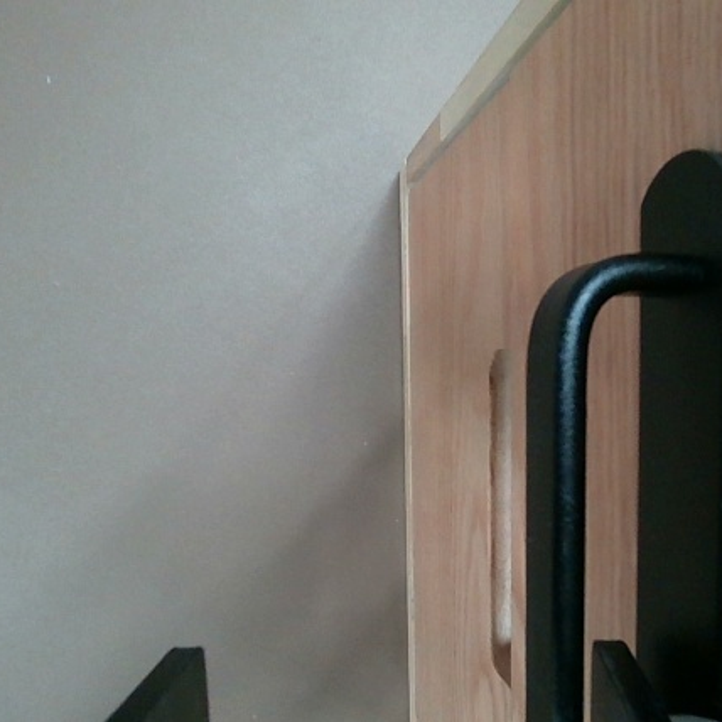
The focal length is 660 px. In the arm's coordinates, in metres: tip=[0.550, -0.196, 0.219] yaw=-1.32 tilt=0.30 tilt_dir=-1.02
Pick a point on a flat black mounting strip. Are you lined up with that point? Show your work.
Flat black mounting strip: at (692, 424)
Going straight down, the gripper lands at: (315, 482)
Offset right in the image ≈ 0.049 m
Offset up in the image ≈ 0.053 m
Image right, in the arm's axes = (cos(yaw), sin(yaw)) = (cos(-1.32), sin(-1.32)) = (0.248, -0.969)
Image up, in the arm's axes = (-sin(yaw), cos(yaw)) = (0.969, 0.248)
Move = offset right * image right + offset up * image up = 0.049 * (0.248, -0.969) + 0.053 * (0.969, 0.248) = (0.064, -0.034) m
New position = tip + move = (0.550, -0.196) + (0.064, -0.034) = (0.614, -0.230) m
Distance to move = sqrt(0.064^2 + (-0.034)^2) = 0.072 m
Lined up (within 0.02 m)? 0.072 >= 0.02, so no
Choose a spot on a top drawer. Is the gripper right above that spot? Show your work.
Top drawer: at (608, 203)
Going straight down, the gripper lands at: (315, 482)
Offset right in the image ≈ 0.052 m
Offset up in the image ≈ 0.103 m
Image right, in the arm's axes = (cos(yaw), sin(yaw)) = (cos(-1.32), sin(-1.32)) = (0.248, -0.969)
Image up, in the arm's axes = (-sin(yaw), cos(yaw)) = (0.969, 0.248)
Move = offset right * image right + offset up * image up = 0.052 * (0.248, -0.969) + 0.103 * (0.969, 0.248) = (0.113, -0.025) m
New position = tip + move = (0.550, -0.196) + (0.113, -0.025) = (0.663, -0.221) m
Distance to move = sqrt(0.113^2 + (-0.025)^2) = 0.116 m
Lined up (within 0.02 m)? 0.116 >= 0.02, so no
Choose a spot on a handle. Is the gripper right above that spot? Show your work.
Handle: at (565, 508)
Going straight down, the gripper lands at: (315, 482)
Offset right in the image ≈ 0.019 m
Offset up in the image ≈ 0.039 m (measured in the arm's xy plane; from this camera angle, the point appears below the landing spot)
Image right, in the arm's axes = (cos(yaw), sin(yaw)) = (cos(-1.32), sin(-1.32)) = (0.248, -0.969)
Image up, in the arm's axes = (-sin(yaw), cos(yaw)) = (0.969, 0.248)
Move = offset right * image right + offset up * image up = 0.019 * (0.248, -0.969) + 0.039 * (0.969, 0.248) = (0.043, -0.009) m
New position = tip + move = (0.550, -0.196) + (0.043, -0.009) = (0.593, -0.205) m
Distance to move = sqrt(0.043^2 + (-0.009)^2) = 0.044 m
Lined up (within 0.02 m)? 0.044 >= 0.02, so no
